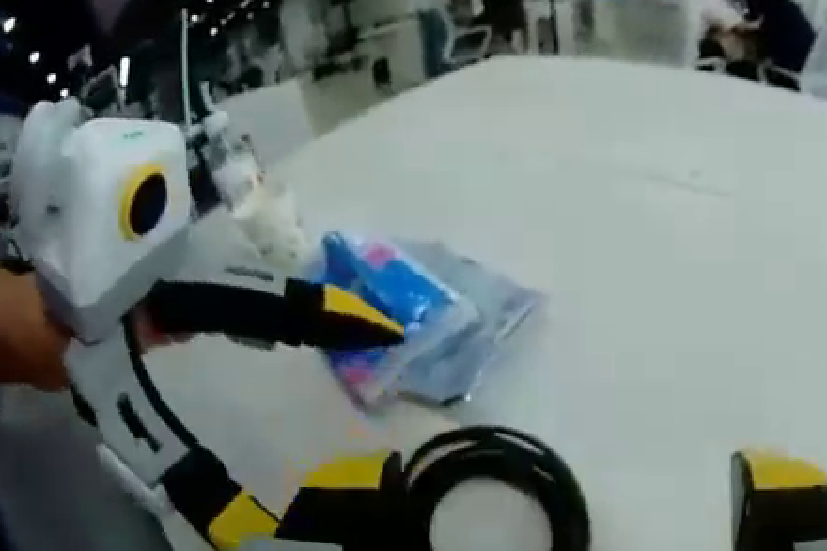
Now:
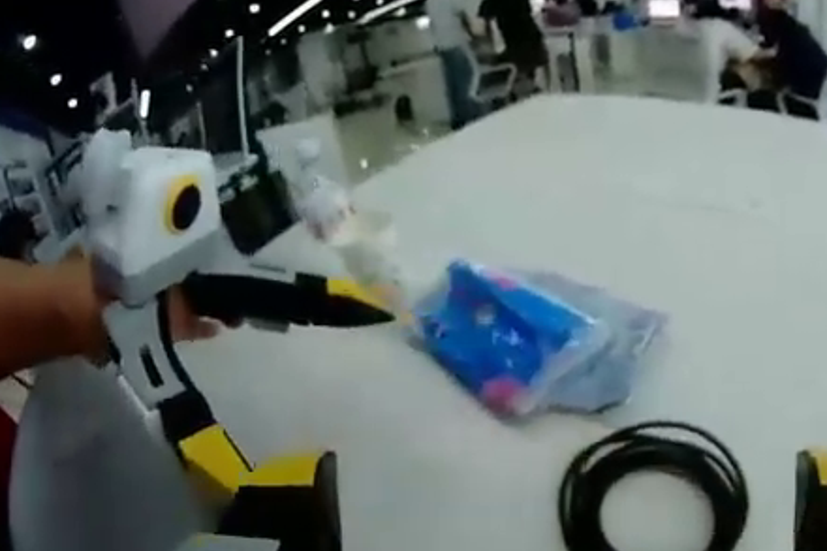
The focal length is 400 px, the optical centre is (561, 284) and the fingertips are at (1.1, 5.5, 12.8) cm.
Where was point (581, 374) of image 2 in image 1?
[437, 359]
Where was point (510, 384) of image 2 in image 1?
[359, 368]
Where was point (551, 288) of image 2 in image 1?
[427, 261]
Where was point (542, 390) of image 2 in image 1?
[390, 375]
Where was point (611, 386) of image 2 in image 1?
[463, 375]
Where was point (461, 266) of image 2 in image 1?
[333, 238]
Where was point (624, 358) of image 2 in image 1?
[486, 342]
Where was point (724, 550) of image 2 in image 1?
out of view
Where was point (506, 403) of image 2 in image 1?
[356, 389]
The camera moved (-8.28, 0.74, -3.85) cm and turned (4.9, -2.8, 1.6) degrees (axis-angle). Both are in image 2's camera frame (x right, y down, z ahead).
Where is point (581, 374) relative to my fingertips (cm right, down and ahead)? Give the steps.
In image 1: (437, 359)
Lens distortion: small
Without the rotation = (437, 359) rotated by (-4.9, 2.8, -1.6) degrees = (458, 397)
Parallax in x = 458 − 581 = -123 px
Pixels from centre = 458 − 561 = -103 px
Depth = (focal length × move right − pixels from centre × move ahead) / parallax = (400 × (-8.28) − (-103) × (-3.85)) / (-123) = (-3312 − 396.55) / (-123) = -3708.55 / (-123) = 30.2 cm
Right of the camera = (x − centre x) × depth / focal length = (581 − 561) × 30.2 / 400 = 1.5 cm
Down from the camera = (y − centre y) × depth / focal length = (374 − 284) × 30.2 / 400 = 6.8 cm
From the fingertips = (right, down, depth) − fingertips = (1.5, 6.8, 30.2) − (1.1, 5.5, 12.8) = (0.4, 1.3, 17.4) cm
Between the fingers? no
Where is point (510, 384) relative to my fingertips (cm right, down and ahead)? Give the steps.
In image 1: (359, 368)
Lens distortion: too large to triangulate
Depth by eye ≈ 27.1 cm
Right of the camera ≈ -3.6 cm
Down from the camera ≈ 7.0 cm
From the fingertips = (right, down, depth) − fingertips = (-3.6, 7.0, 27.1) − (1.1, 5.5, 12.8) = (-4.7, 1.5, 14.3) cm
Between the fingers? no
